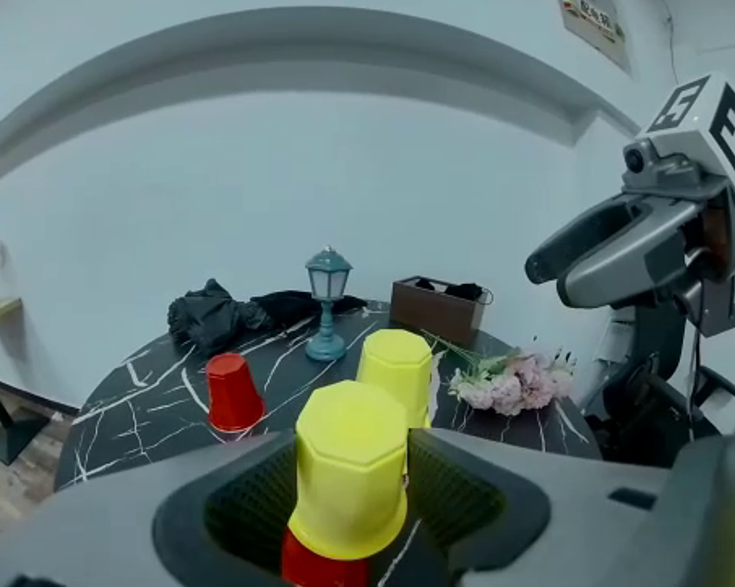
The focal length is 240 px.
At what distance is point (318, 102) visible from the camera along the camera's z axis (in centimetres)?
58.4

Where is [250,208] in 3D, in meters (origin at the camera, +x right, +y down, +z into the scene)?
(-0.329, -0.249, 0.640)

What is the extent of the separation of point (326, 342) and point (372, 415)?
0.325 meters

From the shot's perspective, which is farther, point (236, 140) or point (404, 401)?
point (236, 140)

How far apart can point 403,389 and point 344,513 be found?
83 mm

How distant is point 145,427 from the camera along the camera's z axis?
0.685 ft

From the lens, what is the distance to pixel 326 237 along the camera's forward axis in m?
0.698

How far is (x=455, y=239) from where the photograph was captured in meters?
0.757

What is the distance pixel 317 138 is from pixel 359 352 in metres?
0.579

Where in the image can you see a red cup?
[323, 576]

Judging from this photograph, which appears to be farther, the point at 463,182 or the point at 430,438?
the point at 463,182

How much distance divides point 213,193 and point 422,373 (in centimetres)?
74.1

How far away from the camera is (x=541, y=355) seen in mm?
313

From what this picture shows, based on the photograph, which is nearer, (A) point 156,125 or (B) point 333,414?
(B) point 333,414

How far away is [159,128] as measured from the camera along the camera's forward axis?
1.689 ft

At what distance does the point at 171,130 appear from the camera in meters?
0.526

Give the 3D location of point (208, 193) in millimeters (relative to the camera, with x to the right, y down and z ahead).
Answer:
(-453, -299, 606)

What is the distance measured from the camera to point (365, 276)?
74.7 cm
